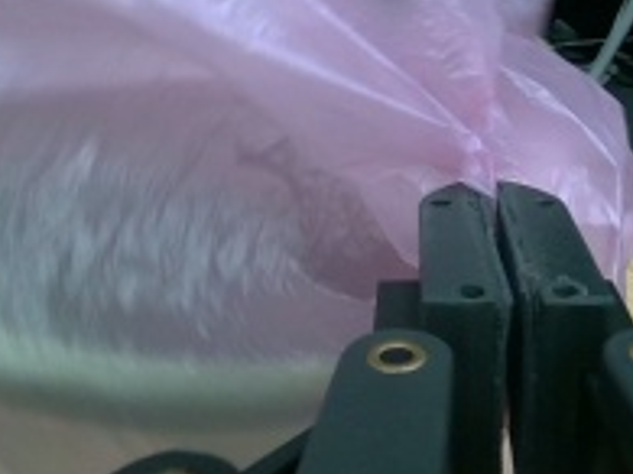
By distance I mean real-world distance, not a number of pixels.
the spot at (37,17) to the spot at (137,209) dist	57 millimetres
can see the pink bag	yes
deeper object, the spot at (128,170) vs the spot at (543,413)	the spot at (128,170)
